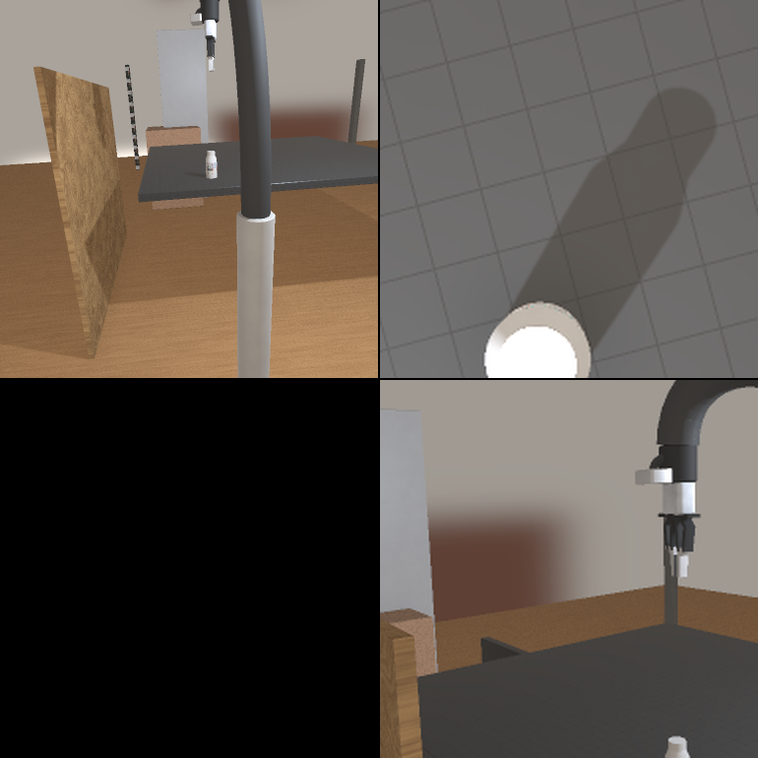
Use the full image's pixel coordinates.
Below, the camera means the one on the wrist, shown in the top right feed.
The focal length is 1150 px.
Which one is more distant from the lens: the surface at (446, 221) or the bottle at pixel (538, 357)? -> That would be the surface at (446, 221).
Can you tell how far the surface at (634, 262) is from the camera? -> Depth: 53.8 cm.
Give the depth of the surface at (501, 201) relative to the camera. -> It's 53.9 cm away.
